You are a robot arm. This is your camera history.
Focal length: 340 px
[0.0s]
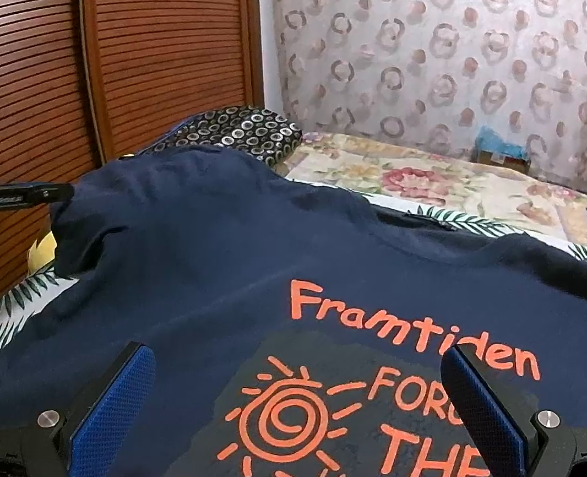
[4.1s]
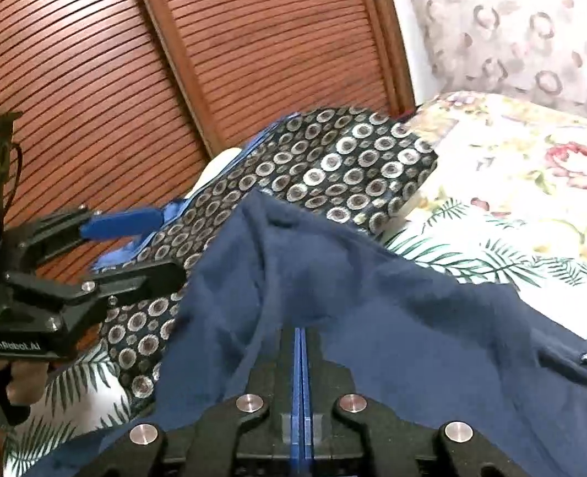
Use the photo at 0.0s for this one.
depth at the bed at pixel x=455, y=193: 1.019 m
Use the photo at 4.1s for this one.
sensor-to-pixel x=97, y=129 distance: 0.655 m
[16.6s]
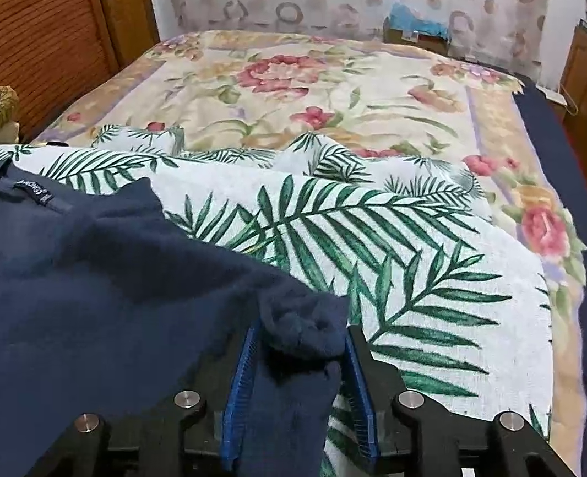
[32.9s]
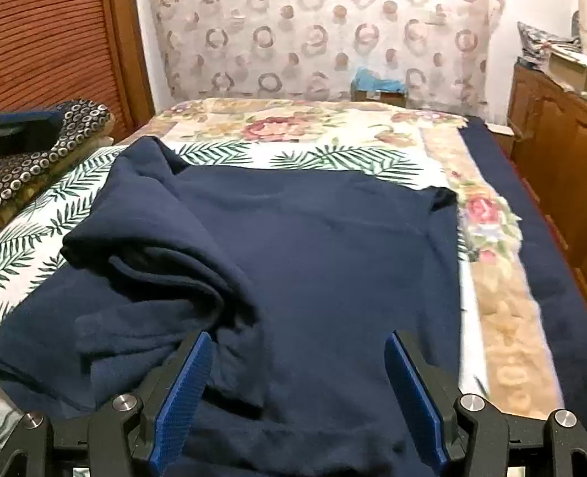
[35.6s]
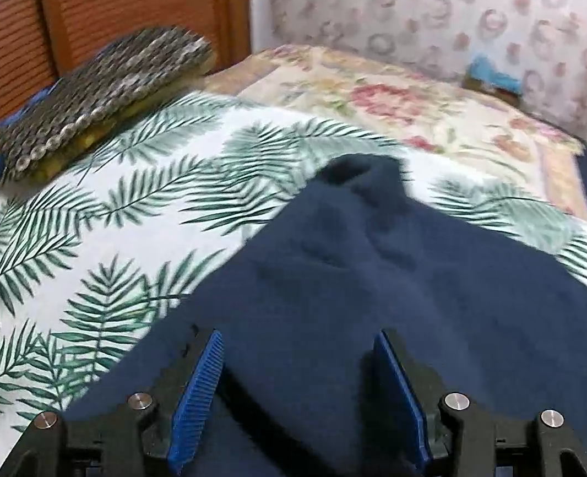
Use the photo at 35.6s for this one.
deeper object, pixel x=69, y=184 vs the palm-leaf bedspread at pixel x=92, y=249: pixel x=69, y=184
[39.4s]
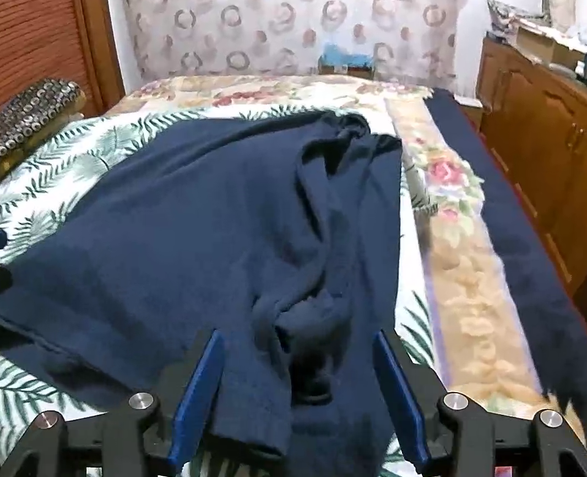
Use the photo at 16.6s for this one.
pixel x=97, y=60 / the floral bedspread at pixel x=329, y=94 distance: 0.867 m
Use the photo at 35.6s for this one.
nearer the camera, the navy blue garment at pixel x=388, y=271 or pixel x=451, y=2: the navy blue garment at pixel x=388, y=271
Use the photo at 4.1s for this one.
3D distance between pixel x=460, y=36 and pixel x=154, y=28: 1.665 m
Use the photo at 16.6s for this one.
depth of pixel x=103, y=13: 0.876 m
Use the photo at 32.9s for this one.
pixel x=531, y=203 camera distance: 0.785 m
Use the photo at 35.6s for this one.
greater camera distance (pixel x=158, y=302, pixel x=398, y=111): pixel x=398, y=111
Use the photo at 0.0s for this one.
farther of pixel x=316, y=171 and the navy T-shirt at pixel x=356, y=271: pixel x=316, y=171
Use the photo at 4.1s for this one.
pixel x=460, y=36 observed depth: 1.517 m
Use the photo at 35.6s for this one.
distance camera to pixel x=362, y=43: 1.777 m
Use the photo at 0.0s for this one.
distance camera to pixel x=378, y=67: 1.839 m
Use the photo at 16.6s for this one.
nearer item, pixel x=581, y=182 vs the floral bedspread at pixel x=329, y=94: pixel x=581, y=182
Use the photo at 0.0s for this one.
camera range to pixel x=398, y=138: 1.985 m
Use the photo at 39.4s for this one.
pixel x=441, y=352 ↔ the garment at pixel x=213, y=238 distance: 0.390 m
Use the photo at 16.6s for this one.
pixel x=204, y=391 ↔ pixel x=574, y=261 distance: 0.480 m
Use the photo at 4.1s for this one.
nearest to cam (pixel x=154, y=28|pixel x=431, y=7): pixel x=154, y=28
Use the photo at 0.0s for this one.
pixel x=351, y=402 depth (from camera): 0.181 m
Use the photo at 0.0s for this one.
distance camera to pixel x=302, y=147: 1.352 m
